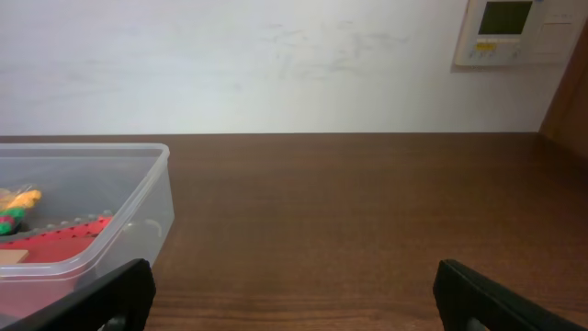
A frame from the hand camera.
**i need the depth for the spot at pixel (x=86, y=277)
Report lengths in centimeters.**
20 cm.

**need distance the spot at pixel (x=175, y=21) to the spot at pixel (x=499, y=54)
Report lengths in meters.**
0.61 m.

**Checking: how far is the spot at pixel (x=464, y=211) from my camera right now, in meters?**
0.41 m.

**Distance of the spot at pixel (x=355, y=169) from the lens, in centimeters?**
50 cm.

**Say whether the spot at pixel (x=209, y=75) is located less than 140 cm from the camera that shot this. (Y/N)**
Y.

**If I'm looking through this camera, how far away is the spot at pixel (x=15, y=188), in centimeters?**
36 cm.

